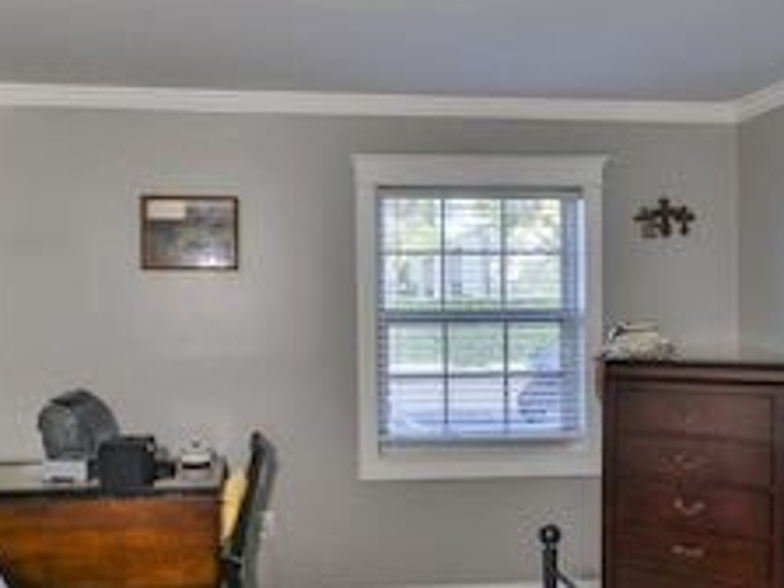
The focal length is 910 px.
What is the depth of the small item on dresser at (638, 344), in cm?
400.8
